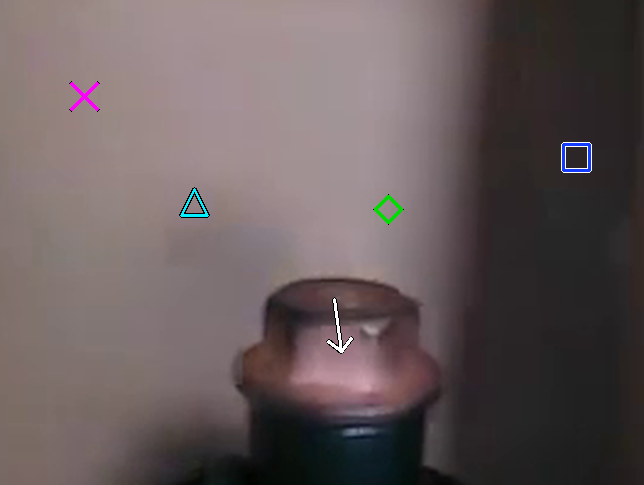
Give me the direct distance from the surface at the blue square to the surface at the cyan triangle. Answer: The distance is about 56 millimetres.
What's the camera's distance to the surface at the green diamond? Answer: I'd estimate 160 millimetres.
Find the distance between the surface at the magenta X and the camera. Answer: Close to 170 millimetres.
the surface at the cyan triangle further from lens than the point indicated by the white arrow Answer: yes
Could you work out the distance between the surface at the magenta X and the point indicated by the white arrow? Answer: My estimate is 74 millimetres.
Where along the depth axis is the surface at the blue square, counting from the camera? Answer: About 158 millimetres from the camera.
